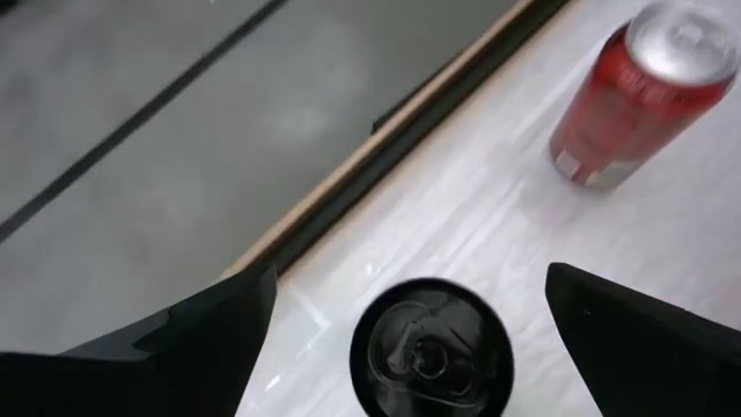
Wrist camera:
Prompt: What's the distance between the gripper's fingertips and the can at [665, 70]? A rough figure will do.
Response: Roughly 18 cm.

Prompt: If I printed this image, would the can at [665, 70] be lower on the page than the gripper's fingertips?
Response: No.

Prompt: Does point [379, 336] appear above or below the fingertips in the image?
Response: Below.

